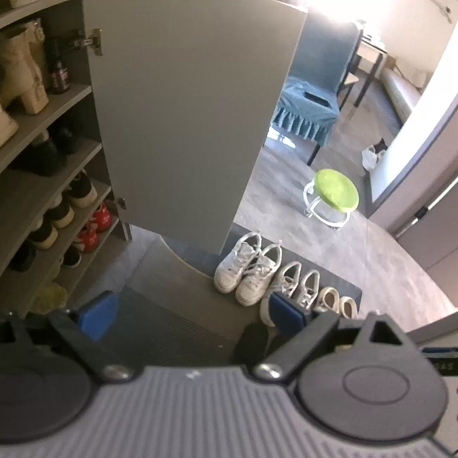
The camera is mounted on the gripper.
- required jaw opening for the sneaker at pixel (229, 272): 0.09 m
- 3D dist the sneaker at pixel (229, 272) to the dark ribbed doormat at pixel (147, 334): 0.39 m
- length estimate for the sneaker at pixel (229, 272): 0.29 m
